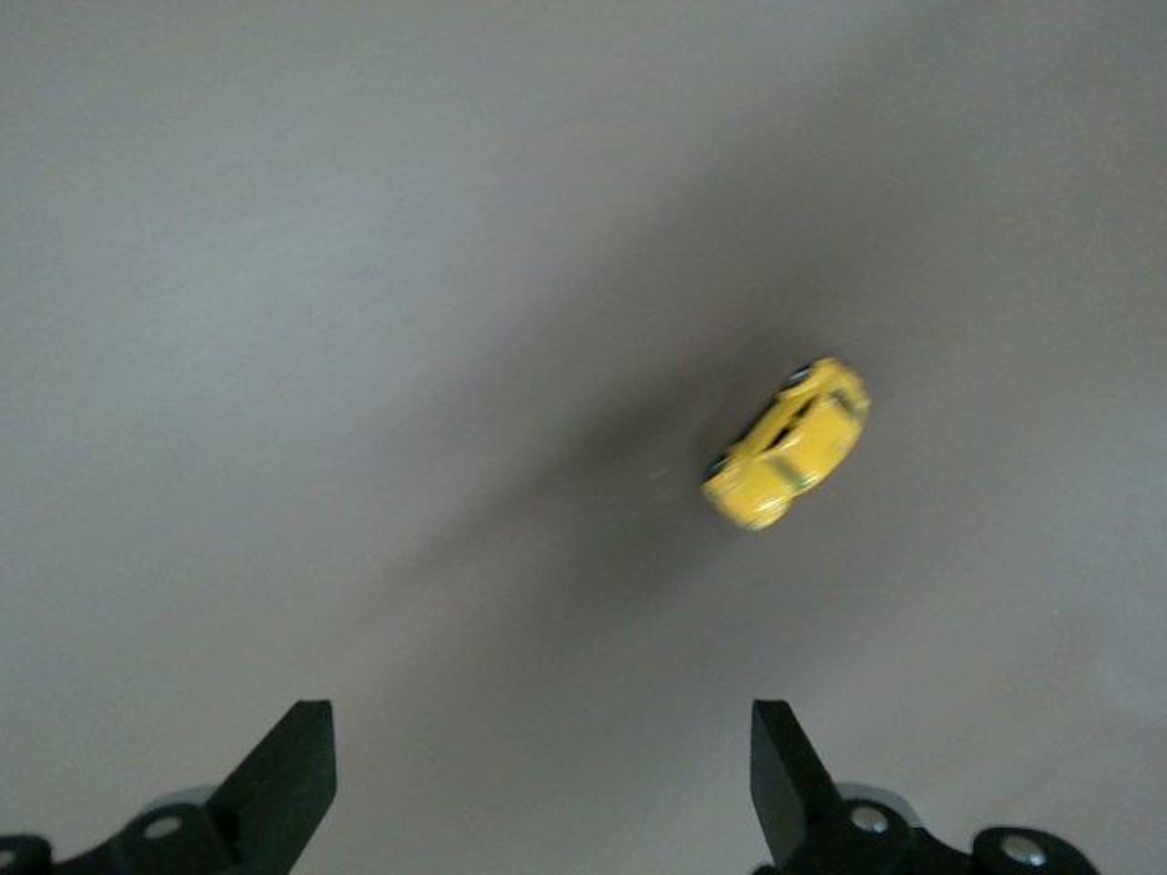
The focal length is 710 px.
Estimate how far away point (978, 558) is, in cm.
45.7
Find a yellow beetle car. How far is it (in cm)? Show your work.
Location: (788, 443)
Opposite edges: (727, 517), (856, 374)
Size in the image = √((856 - 727)² + (517 - 374)²) = 193 px
Real size ≈ 11.3 cm
Distance = focal length × real size / size in the image = 710 × 11.3 / 193 = 41.6 cm
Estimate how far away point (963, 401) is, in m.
0.436
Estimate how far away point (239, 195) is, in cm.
32.4
